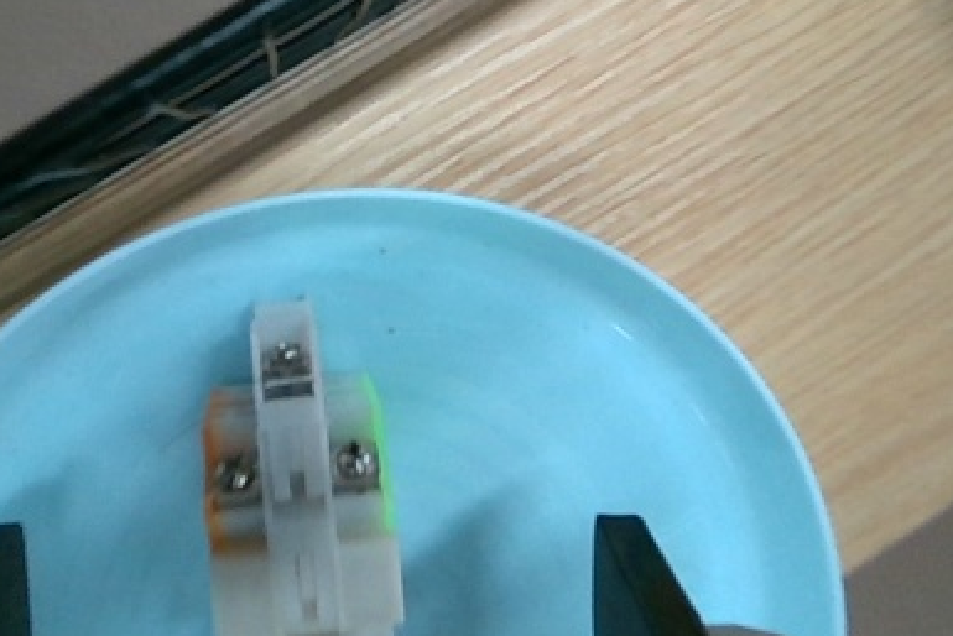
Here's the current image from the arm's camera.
Wrist image vertical direction from the gripper's centerline for the plate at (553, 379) - Up.
the plate lateral side vs the fingertips - Right.
the plate observed depth - 18.6 cm.
